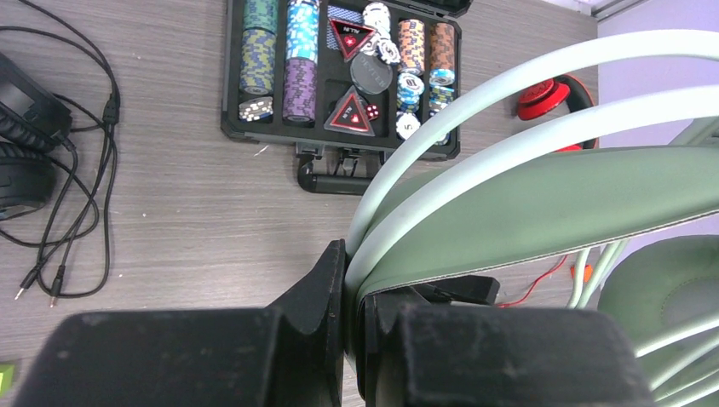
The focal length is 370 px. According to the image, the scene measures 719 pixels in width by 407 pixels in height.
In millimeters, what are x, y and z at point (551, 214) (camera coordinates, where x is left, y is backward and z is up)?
(-49, -94, -3)

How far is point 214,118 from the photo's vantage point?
465mm

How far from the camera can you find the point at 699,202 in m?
0.087

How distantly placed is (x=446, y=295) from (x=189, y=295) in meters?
0.315

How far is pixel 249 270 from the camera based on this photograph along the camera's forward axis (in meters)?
0.476

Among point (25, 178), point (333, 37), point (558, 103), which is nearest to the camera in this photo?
point (25, 178)

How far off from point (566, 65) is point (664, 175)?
0.039m

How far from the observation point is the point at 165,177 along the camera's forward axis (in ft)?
1.449

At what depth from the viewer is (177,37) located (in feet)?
1.481

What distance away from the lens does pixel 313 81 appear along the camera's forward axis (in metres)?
0.448

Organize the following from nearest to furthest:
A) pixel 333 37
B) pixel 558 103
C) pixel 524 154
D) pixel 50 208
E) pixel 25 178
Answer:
pixel 524 154 → pixel 25 178 → pixel 50 208 → pixel 333 37 → pixel 558 103

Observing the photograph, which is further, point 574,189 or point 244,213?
point 244,213

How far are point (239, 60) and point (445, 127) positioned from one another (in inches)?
15.68

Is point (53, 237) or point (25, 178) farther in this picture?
point (53, 237)

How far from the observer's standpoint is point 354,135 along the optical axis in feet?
1.592

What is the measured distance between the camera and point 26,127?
0.326m

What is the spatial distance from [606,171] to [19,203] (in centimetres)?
44.0

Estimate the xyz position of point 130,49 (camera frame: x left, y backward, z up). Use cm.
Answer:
(27.0, -43.1, 18.1)

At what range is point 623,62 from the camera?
29.04 inches

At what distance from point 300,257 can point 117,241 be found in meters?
0.217

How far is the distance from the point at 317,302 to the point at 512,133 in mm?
661

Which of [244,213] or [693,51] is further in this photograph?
[244,213]

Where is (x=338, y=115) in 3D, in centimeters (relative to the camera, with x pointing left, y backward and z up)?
(2.7, -47.8, 11.4)
